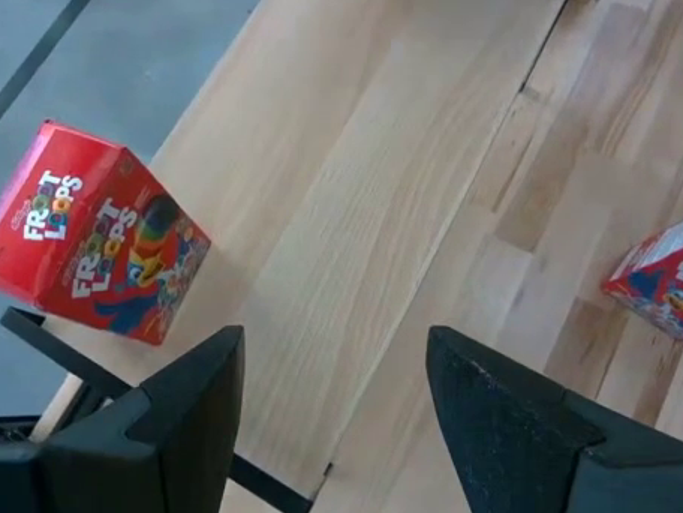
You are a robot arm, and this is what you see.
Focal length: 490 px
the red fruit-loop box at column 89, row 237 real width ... 72 mm.
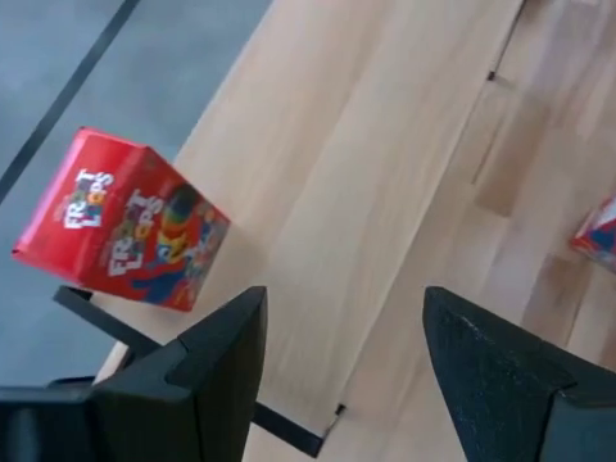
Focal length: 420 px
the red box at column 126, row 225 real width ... 72 mm.
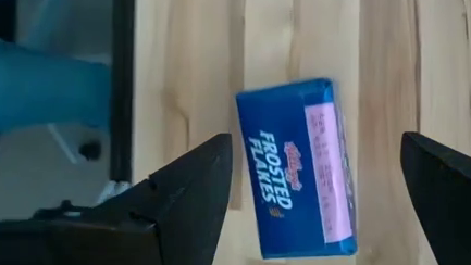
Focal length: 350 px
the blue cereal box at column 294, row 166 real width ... 41 mm.
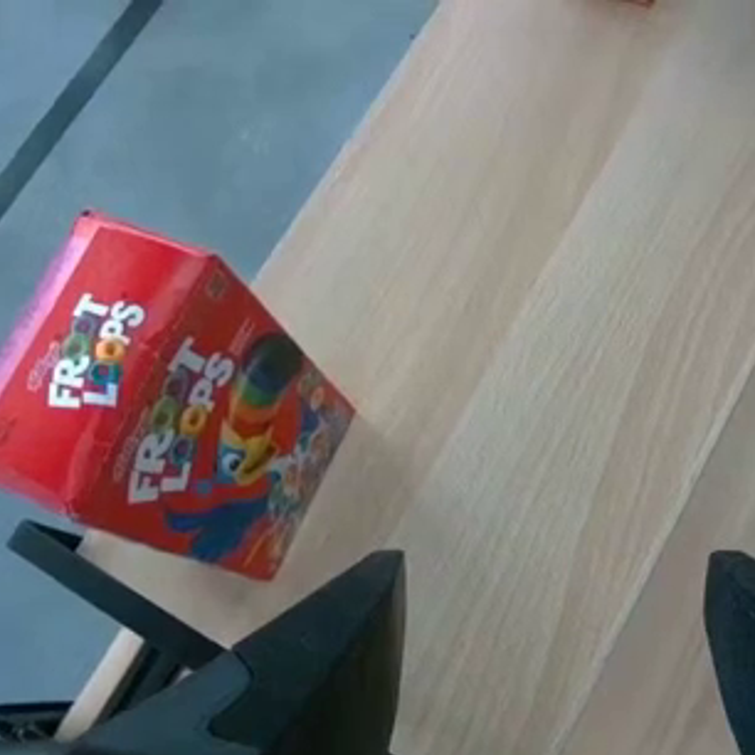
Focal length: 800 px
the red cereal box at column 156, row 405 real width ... 73 mm.
